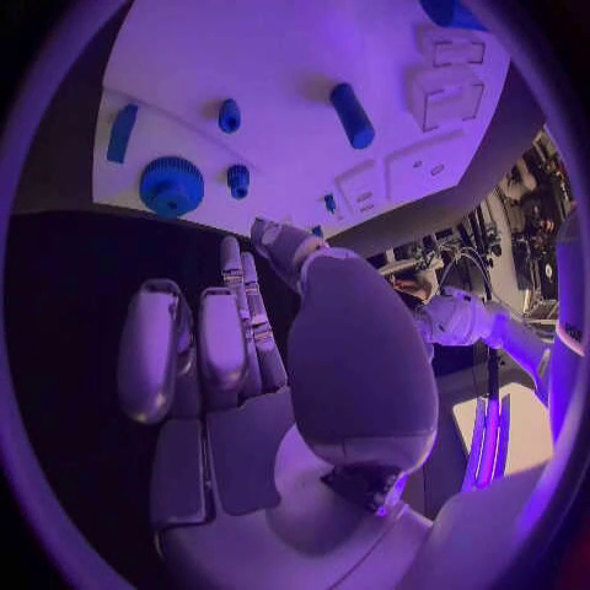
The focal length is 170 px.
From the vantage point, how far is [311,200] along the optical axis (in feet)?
0.71

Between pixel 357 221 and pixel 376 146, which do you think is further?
pixel 357 221

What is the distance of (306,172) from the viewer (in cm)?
16.4

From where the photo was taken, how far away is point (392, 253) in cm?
133.8

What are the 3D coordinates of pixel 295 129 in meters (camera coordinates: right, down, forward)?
(0.004, -0.103, 0.106)

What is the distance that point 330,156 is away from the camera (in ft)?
0.48

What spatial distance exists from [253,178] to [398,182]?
203mm

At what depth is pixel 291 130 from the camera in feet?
0.35

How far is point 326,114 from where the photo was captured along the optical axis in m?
0.09

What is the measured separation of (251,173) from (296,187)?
6.1 centimetres

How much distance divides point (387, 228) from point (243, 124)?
0.41 meters

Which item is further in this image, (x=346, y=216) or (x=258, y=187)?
(x=346, y=216)

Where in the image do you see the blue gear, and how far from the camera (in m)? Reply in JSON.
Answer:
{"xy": [171, 187], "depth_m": 0.105}

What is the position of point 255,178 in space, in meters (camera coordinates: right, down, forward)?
(-0.036, -0.095, 0.154)

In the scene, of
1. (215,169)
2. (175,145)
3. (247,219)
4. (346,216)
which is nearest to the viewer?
(175,145)

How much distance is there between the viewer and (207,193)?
0.15 meters

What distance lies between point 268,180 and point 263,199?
3.0 cm

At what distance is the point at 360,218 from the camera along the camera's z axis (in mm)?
298
